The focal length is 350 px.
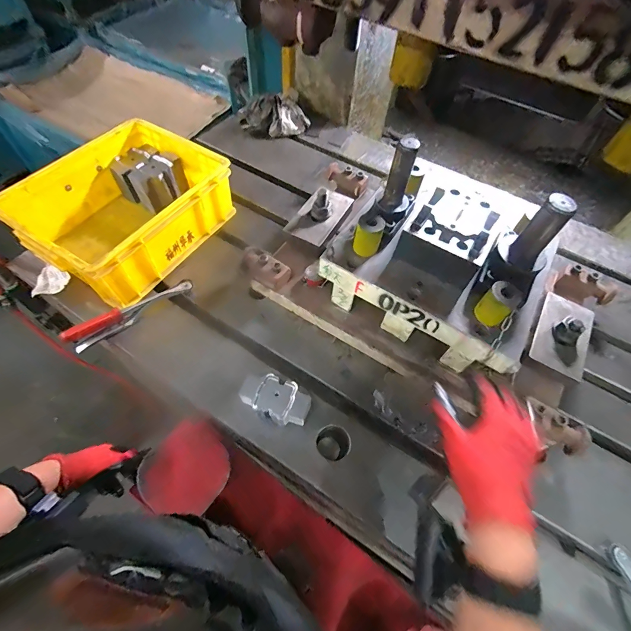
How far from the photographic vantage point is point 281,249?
693 millimetres

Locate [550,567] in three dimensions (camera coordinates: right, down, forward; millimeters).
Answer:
(329, 354, 485)

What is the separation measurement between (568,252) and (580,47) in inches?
28.29

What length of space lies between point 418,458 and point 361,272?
0.29m

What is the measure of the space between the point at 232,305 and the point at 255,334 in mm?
76

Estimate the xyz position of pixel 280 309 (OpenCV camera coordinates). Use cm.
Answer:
(-6.6, -1.1, 65.4)

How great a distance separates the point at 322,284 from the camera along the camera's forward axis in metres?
0.64

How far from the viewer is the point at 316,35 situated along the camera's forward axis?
345 mm

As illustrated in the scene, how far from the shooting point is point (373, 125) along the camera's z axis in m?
1.17

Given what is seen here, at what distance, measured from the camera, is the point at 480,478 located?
1.052 feet

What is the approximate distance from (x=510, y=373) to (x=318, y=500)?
14.37 inches

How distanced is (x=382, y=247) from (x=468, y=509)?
386 mm

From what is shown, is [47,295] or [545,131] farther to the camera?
[545,131]

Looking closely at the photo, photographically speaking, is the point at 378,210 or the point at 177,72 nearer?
the point at 378,210

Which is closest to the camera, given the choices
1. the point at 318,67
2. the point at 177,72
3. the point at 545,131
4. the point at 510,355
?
the point at 510,355

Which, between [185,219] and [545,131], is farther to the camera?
[545,131]

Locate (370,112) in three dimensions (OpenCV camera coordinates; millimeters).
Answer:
(176, -652, 1112)

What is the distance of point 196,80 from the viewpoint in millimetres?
2253

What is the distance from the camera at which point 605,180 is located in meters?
1.95

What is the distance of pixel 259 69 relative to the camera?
5.242ft

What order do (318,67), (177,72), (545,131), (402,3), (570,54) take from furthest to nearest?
(177,72), (545,131), (318,67), (402,3), (570,54)

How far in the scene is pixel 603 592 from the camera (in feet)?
1.48

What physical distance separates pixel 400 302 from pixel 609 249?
0.68 metres
